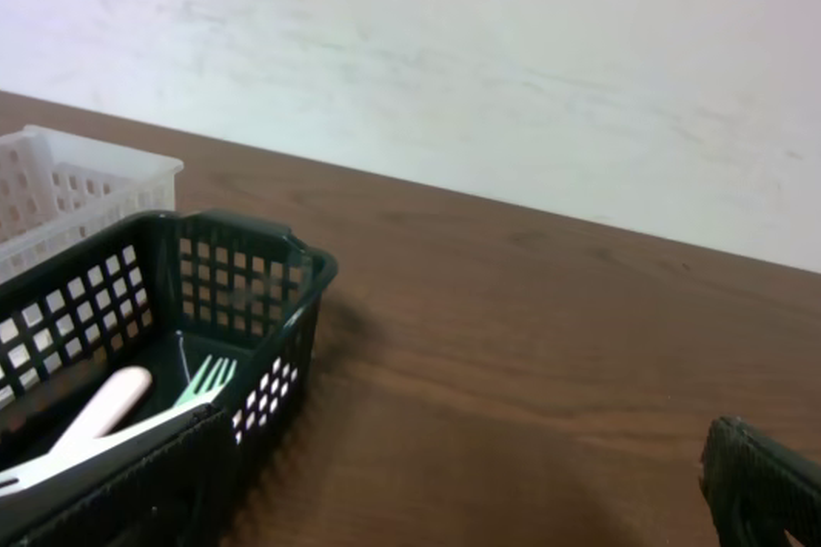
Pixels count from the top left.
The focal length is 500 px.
In the photo, the white container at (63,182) is found to the left of the gripper.
For the fingers to line up with the black basket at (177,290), the hand should shift 18.2 cm to the left.
Counting only the direction the gripper points, the black basket is ahead of the jaw tips by 20.5 cm.
Looking down the gripper's axis, the fingertips are behind the white container by 27.4 cm.
